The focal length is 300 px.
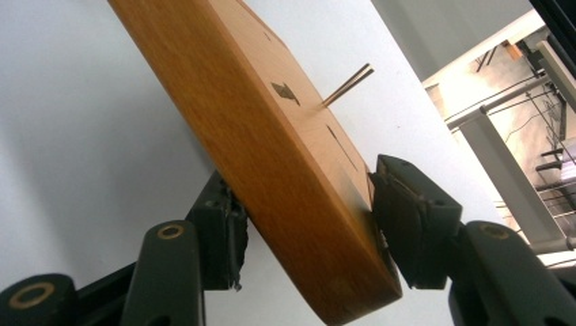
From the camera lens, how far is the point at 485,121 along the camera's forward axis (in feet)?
4.897

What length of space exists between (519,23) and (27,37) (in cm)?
181.7

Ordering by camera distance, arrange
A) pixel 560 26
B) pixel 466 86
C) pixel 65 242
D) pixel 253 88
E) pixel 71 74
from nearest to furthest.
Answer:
pixel 253 88, pixel 65 242, pixel 71 74, pixel 560 26, pixel 466 86

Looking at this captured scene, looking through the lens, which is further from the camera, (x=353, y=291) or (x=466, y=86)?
(x=466, y=86)

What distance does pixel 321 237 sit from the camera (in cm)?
7.1

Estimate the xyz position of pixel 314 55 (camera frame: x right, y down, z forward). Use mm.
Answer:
(26, -104, 281)

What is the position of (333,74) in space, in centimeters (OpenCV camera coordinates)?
(4.6, -8.8, 28.9)

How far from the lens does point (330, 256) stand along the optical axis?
7.1cm

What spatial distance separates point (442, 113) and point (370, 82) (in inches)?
90.76

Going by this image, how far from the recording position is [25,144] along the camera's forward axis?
12.2cm

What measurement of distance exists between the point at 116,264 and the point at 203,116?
93 millimetres

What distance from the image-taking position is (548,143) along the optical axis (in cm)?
357.3

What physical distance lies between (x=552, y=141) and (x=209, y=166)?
4727 millimetres

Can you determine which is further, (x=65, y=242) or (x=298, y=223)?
(x=65, y=242)

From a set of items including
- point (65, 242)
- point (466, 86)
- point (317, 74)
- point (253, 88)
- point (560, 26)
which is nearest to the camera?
point (253, 88)

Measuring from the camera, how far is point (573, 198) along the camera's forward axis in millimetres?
2654

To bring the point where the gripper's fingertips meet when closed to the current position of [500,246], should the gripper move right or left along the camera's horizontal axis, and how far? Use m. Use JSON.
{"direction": "right", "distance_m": 0.037}

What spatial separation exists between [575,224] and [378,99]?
3472 millimetres

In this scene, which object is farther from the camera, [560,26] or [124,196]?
[560,26]

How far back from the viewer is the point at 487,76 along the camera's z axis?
360.1cm

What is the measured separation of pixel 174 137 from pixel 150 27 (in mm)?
102

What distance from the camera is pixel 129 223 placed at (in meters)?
0.134

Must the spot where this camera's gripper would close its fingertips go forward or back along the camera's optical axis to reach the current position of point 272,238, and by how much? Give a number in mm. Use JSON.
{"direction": "back", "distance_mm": 40}

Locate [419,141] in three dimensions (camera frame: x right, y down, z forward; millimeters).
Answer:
(154, -25, 341)

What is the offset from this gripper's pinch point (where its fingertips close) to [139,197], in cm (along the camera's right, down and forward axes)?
(-8.0, 0.8, 2.9)

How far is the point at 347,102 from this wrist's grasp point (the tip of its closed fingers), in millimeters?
189

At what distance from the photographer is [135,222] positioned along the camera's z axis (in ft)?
0.444
